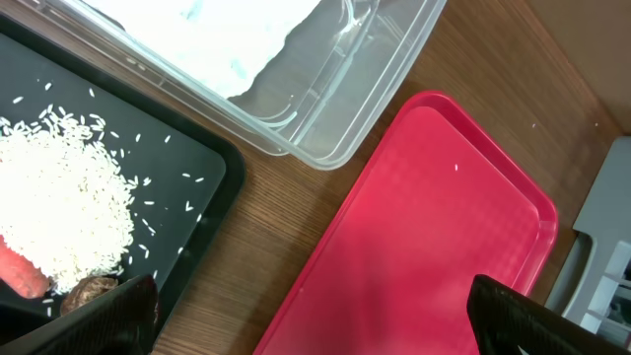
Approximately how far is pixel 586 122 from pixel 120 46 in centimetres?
56.3

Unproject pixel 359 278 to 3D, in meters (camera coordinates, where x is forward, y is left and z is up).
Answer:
(0.326, -0.044, -0.102)

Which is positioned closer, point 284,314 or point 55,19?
point 55,19

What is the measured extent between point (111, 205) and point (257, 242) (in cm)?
11.8

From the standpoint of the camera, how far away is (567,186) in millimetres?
442

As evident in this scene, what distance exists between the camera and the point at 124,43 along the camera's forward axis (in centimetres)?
21.4

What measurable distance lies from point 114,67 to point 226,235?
15.4 centimetres

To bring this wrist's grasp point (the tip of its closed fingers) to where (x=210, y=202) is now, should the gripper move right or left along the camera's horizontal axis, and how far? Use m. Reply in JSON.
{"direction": "left", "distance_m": 0.087}

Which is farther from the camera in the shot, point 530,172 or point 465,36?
point 530,172

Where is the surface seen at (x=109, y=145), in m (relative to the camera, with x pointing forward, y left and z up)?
(0.235, 0.153, 0.024)

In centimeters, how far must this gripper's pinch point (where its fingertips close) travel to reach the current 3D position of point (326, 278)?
22.7

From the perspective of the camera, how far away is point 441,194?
0.356m

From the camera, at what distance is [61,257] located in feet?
0.741

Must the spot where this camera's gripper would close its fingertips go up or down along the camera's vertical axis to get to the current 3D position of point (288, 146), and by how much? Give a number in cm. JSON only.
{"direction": "up", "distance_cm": 5.2}

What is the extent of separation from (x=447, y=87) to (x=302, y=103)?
0.172 meters

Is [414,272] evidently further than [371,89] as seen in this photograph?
Yes

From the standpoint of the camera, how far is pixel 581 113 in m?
0.438

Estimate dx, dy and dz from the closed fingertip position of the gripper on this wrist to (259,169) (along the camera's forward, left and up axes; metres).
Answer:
(0.186, 0.048, 0.042)

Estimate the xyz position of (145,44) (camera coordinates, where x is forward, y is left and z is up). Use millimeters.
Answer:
(210, 113, 89)

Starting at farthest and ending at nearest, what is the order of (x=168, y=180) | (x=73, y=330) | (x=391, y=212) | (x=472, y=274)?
(x=472, y=274)
(x=391, y=212)
(x=168, y=180)
(x=73, y=330)

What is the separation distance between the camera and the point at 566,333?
61 millimetres

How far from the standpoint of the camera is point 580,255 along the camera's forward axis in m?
0.443

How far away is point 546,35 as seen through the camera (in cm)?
39.9

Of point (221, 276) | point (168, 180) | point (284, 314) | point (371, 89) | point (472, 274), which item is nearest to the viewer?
point (371, 89)

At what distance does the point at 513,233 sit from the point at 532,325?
397 millimetres

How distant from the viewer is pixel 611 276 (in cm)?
39.7

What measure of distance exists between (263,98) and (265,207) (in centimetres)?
9.6
